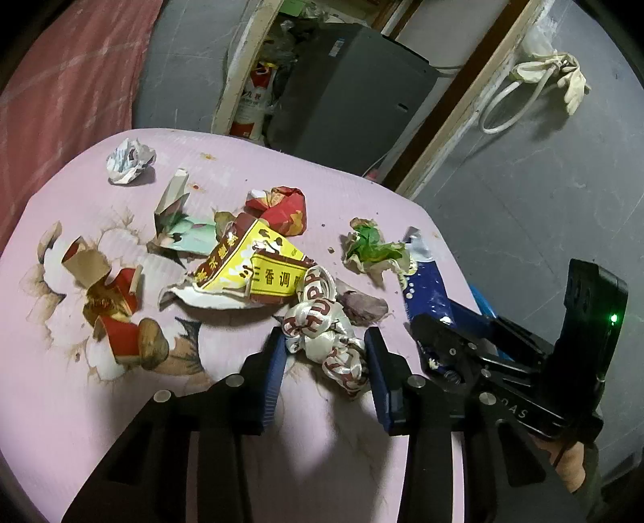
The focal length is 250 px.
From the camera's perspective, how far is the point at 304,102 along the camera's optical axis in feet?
3.03

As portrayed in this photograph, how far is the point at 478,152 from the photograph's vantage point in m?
0.72

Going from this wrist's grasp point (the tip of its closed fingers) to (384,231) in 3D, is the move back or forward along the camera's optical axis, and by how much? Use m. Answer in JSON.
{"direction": "forward", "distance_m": 0.152}

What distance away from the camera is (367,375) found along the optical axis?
0.11 metres

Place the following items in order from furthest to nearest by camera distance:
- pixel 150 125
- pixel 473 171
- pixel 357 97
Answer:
pixel 357 97
pixel 473 171
pixel 150 125

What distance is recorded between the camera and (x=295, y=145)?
1.00m

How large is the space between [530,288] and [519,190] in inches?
12.71

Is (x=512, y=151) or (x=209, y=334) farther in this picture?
(x=512, y=151)

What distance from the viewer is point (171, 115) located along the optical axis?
1.369 ft

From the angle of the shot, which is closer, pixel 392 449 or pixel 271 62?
pixel 392 449

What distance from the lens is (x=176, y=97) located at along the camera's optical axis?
1.262 feet

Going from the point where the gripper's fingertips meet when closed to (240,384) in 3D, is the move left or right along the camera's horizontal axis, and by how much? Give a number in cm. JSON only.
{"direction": "left", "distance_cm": 2.9}

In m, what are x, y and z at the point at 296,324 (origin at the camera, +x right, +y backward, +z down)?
(-0.014, -0.125, 0.028)

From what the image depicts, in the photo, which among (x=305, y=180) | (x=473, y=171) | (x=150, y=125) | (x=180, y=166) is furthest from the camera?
(x=473, y=171)

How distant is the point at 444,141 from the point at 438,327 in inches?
33.03

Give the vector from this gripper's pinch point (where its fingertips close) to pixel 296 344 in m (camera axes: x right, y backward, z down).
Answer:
(-0.014, 0.003, 0.004)

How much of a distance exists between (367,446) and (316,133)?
3.564 feet

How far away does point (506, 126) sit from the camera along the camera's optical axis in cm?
56.4

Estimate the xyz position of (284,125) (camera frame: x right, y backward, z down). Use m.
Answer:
(-0.200, -1.097, -0.744)

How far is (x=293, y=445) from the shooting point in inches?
4.22

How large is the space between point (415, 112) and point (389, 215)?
103.5cm

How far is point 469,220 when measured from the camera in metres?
0.79

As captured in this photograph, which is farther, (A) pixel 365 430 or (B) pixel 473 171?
(B) pixel 473 171

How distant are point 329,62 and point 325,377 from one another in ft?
3.61

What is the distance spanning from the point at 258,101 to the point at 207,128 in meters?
0.94

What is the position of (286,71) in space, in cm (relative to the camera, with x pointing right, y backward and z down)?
(-22.0, -108.4, -116.9)

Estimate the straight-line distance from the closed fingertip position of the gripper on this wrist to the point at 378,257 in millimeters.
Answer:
100
